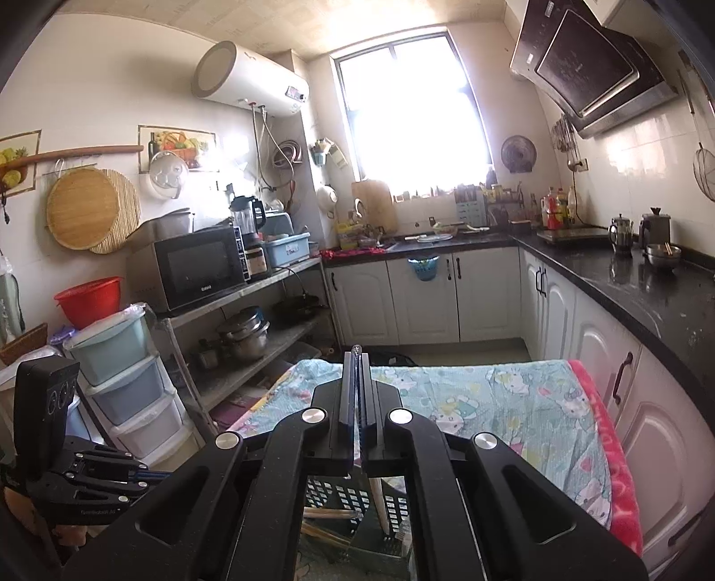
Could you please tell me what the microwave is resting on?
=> The microwave is on a metal shelving rack.
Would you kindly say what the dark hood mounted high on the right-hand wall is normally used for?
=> Removing cooking smoke and fumes
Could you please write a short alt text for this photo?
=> A gripper's view of a home kitchen with white cabinets, dark countertops and a bright window.
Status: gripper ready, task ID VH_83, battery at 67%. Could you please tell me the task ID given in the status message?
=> VH_83
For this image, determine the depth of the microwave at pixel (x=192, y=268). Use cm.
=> Close to 91.6 cm.
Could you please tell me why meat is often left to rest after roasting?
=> So it keeps more of its juices
